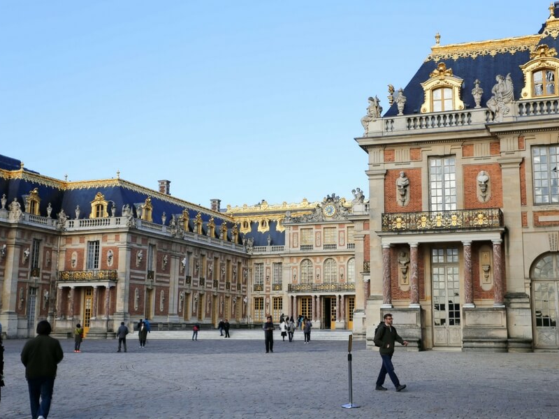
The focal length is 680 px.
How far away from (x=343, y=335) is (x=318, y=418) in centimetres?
3419

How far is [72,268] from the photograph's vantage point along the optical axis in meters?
48.3

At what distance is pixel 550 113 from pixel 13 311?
114 feet

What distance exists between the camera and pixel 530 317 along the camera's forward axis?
23959 millimetres

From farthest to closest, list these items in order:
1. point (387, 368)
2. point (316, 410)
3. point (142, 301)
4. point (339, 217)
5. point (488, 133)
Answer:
point (339, 217) → point (142, 301) → point (488, 133) → point (387, 368) → point (316, 410)

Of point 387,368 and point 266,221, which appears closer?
point 387,368

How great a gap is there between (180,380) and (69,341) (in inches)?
1076

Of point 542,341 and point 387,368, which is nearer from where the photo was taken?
point 387,368

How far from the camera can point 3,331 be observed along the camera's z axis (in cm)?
4227

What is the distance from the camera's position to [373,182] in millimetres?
26859

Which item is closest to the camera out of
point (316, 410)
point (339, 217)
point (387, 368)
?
point (316, 410)

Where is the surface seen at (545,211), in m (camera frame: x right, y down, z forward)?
(9.63, 0.09, 24.56)

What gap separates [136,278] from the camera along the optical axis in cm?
4799

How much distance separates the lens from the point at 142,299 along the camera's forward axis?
48772 mm

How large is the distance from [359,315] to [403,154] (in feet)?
49.3

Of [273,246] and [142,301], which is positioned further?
[273,246]

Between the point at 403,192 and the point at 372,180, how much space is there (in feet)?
4.37

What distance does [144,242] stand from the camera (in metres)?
49.1

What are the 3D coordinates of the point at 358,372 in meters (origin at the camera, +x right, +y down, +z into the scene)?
(1.96, 4.03, 16.74)

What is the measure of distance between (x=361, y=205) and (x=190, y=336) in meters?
14.9

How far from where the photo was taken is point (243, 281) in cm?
6649

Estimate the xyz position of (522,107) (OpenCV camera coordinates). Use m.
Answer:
(9.09, -3.83, 25.37)

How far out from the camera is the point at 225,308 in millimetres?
62449
